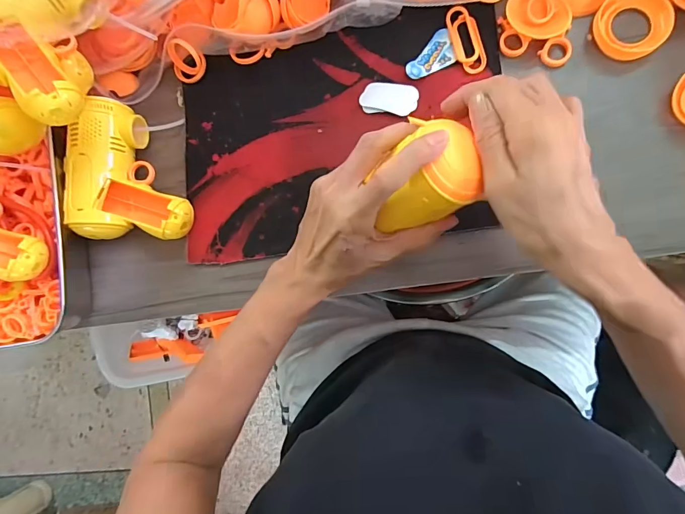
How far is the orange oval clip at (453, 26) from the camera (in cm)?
36.3
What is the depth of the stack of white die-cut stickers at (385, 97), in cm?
37.6
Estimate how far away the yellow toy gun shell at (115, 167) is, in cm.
38.5
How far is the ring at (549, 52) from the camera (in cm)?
35.2
